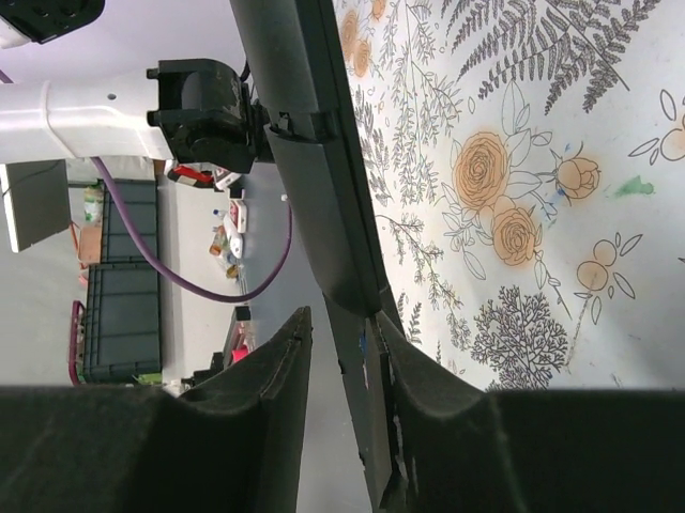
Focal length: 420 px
[INFO] estimated depth of the surface at (233, 126) (centimeters): 35.5
[INFO] nearer item, the surface at (91, 146) vs the surface at (396, 387): surface at (396, 387)
[INFO] distance from camera to the surface at (643, 300) (centimeters): 14.2
[INFO] distance from camera to the surface at (625, 22) (centimeters): 14.6
